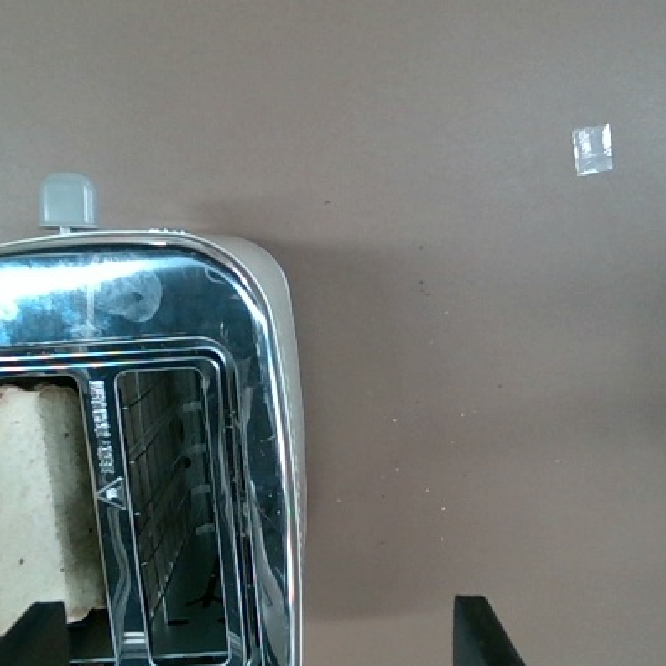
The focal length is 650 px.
### As the camera sees it, are both 'the gripper isn't right of the toaster at pixel (x=163, y=326)' and 'the toaster at pixel (x=163, y=326) isn't left of the gripper' true?
Options: no | yes
no

### Suppose the image is rotated so its left edge becomes the top edge. Would the toaster at pixel (x=163, y=326) be below or above the slice at pixel (x=7, y=541)?
Options: below | above
below

